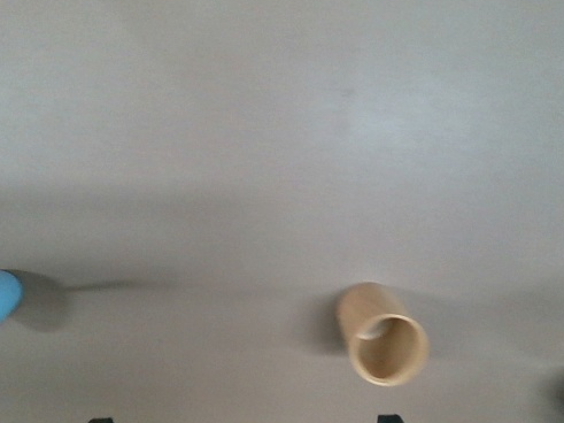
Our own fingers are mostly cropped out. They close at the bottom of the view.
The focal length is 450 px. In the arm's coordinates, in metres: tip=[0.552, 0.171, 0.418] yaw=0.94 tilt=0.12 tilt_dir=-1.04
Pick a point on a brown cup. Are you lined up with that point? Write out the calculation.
Brown cup: pixel (381, 345)
Spot straight below the gripper: (281, 234)
Error right in the picture ~ 0.126 m
Error up in the picture ~ -0.137 m
Picture right, in the arm's axes = (cos(yaw), sin(yaw)) = (cos(0.94), sin(0.94)) = (0.590, 0.808)
Picture up, in the arm's axes = (-sin(yaw), cos(yaw)) = (-0.808, 0.590)
Move = error right * picture right + error up * picture up = 0.126 * (0.590, 0.808) + (-0.137) * (-0.808, 0.590) = (0.185, 0.021) m
Goal = tip + move = (0.552, 0.171) + (0.185, 0.021) = (0.737, 0.192) m
Length of the move = sqrt(0.185**2 + 0.021**2) = 0.186 m
Lined up (within 0.02 m)? 0.186 >= 0.02, so no
